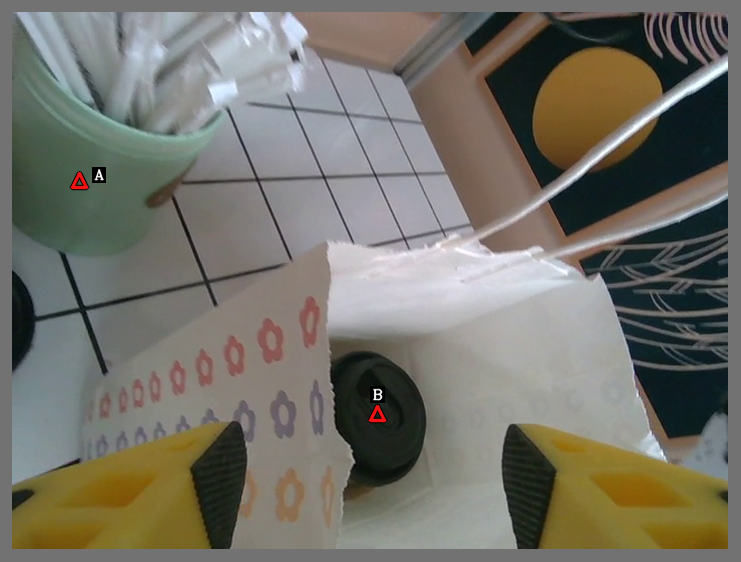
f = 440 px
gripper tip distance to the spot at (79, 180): 25.8 centimeters
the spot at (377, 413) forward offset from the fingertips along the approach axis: 15.0 centimeters
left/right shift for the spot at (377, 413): right by 0.4 centimeters
